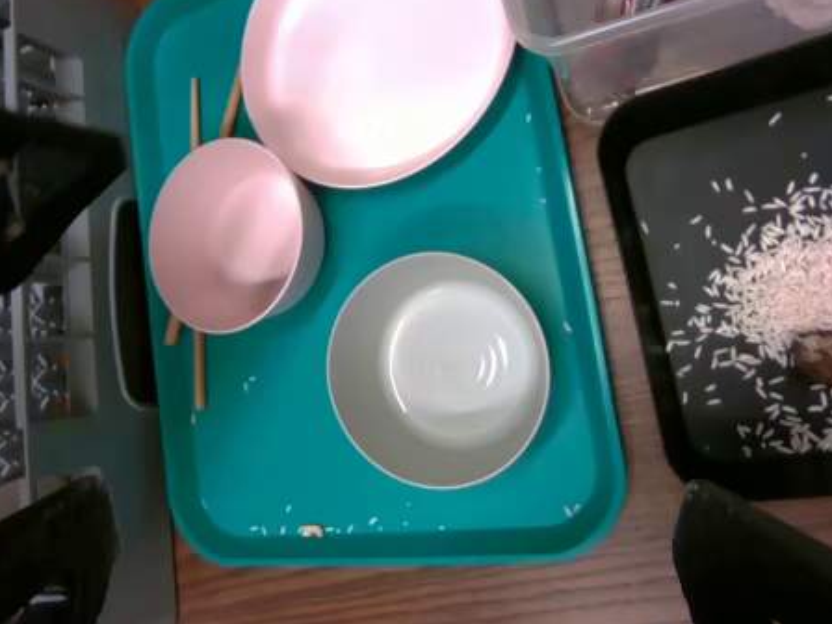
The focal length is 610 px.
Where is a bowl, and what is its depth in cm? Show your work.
Location: (437, 351)
Endpoints: (438, 253), (438, 487)
Apparent size = 487 - 253 = 234 px
Actual size ≈ 12.1 cm
Distance from the camera = focal length · actual size / apparent size = 610 · 12.1 / 234 = 31.5 cm
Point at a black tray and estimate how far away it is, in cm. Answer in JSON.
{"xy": [688, 129], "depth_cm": 30.2}
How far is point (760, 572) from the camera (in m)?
0.074
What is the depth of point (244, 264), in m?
0.406
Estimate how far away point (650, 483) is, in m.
0.303
